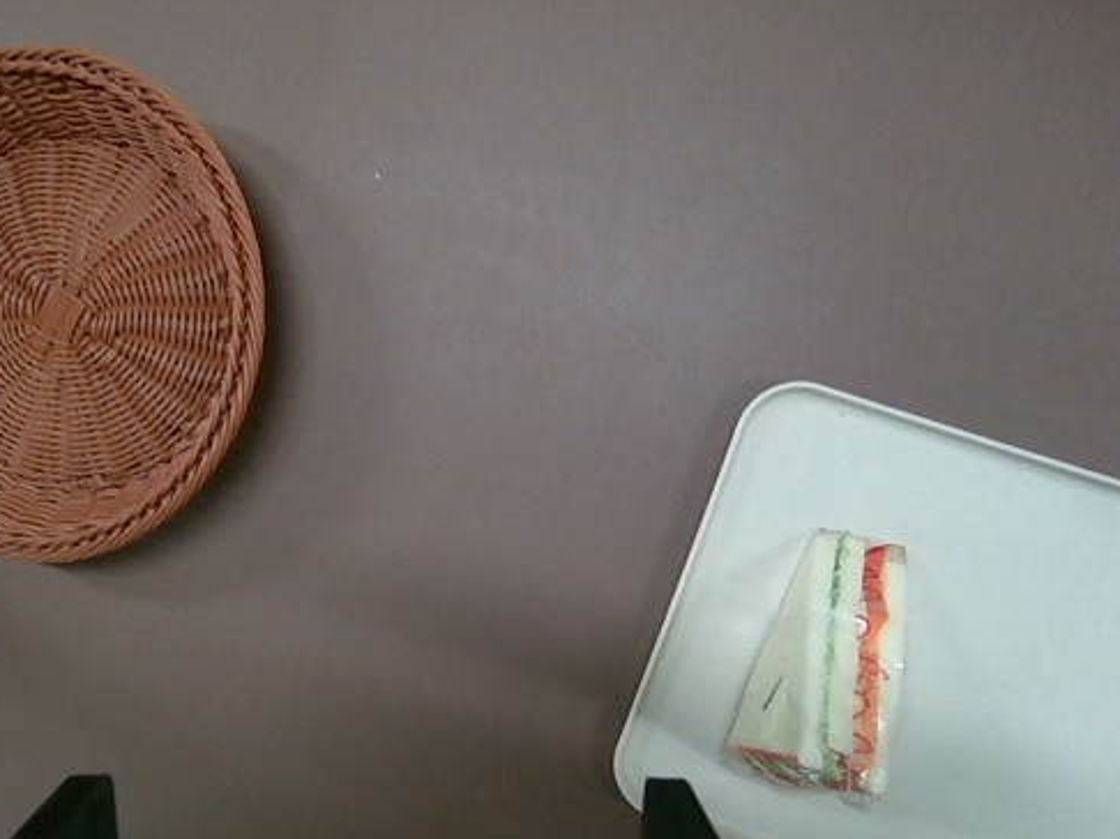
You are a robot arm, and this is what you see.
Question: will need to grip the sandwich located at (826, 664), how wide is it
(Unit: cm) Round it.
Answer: About 8 cm across.

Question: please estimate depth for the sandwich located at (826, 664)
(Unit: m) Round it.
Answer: 0.44 m from the camera.

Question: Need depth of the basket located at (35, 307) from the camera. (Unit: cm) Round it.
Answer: Roughly 55 cm.

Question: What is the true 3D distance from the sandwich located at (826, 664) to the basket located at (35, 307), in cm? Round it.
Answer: About 50 cm apart.

